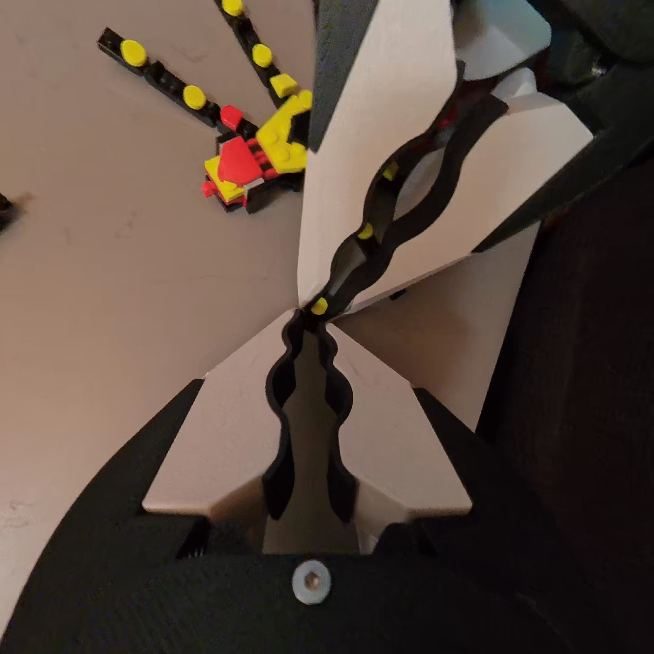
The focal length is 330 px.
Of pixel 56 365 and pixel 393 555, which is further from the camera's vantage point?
pixel 56 365

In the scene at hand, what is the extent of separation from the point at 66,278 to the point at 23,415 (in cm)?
5.3

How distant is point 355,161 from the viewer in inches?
4.01

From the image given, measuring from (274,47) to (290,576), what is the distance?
21.0 centimetres

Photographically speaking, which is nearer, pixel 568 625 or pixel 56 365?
pixel 568 625

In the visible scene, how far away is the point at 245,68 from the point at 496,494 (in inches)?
7.66

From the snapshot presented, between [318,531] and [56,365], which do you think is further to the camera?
[318,531]

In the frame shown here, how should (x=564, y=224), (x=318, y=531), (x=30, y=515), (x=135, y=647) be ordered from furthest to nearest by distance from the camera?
(x=564, y=224) → (x=318, y=531) → (x=30, y=515) → (x=135, y=647)

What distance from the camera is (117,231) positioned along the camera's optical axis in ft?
0.445

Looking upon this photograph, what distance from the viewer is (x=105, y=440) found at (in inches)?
4.83

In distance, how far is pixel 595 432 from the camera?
157 mm

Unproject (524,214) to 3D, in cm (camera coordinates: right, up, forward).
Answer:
(6.0, 3.4, 10.8)

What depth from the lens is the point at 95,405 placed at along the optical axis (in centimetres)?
12.3

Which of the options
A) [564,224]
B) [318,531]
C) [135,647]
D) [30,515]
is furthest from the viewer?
[564,224]

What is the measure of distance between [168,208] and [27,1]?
91mm

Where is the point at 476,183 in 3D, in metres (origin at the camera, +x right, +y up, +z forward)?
(0.044, 0.041, 0.103)

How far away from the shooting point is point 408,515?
0.201 feet

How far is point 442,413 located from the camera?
0.281ft

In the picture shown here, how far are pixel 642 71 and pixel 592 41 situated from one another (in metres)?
0.014

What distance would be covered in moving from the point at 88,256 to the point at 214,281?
0.156 ft

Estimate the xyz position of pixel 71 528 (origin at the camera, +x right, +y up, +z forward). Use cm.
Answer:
(-4.6, -3.7, 5.6)

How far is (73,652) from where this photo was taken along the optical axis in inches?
1.52

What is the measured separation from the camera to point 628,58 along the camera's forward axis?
3.26 inches
